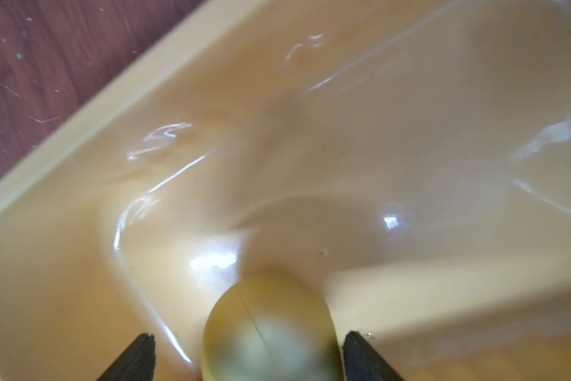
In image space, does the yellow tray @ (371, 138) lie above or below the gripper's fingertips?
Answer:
above
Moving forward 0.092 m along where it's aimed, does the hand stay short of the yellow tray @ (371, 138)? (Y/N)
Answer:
N
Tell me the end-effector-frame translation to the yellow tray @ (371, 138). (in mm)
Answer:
48 mm right, 64 mm up and 40 mm forward
